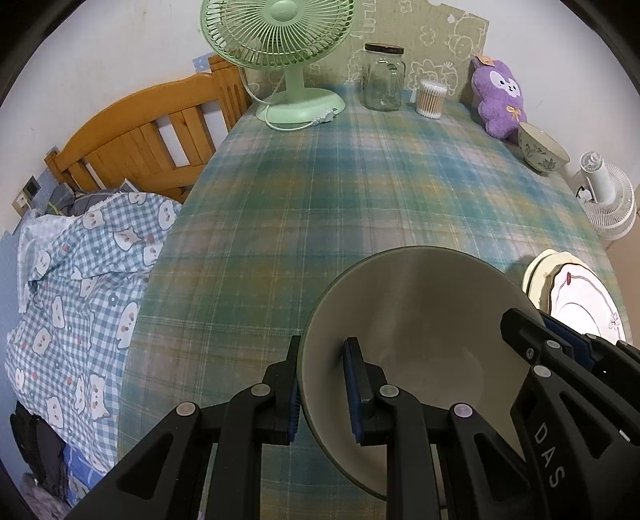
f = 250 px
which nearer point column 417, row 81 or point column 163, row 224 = point column 417, row 81
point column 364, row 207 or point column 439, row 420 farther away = point column 364, row 207
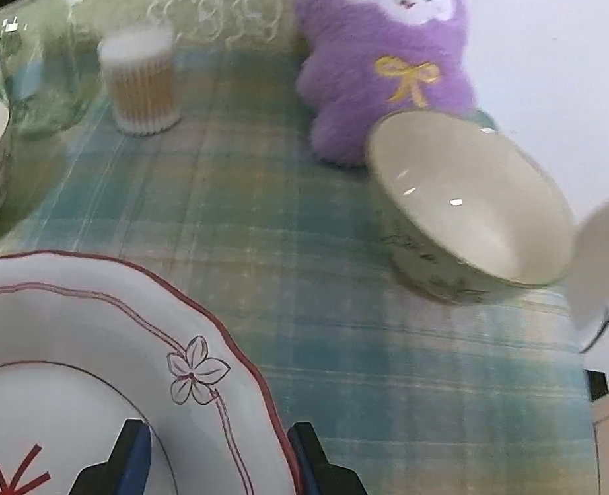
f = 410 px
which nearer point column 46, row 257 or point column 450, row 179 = point column 46, row 257
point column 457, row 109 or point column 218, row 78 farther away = point column 218, row 78
